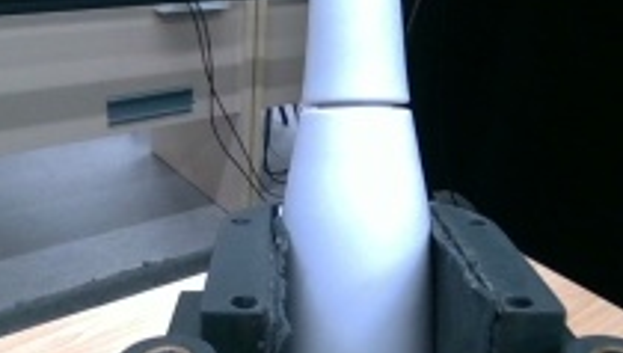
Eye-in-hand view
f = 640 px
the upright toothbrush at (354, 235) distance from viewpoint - 3.6 inches.
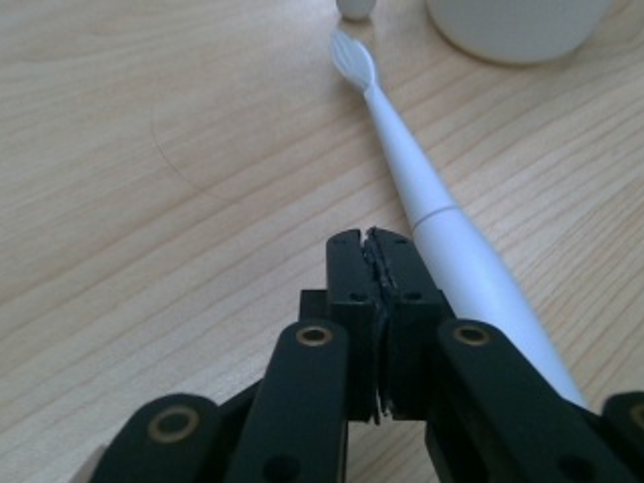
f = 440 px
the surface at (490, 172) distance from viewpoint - 6.1 inches.
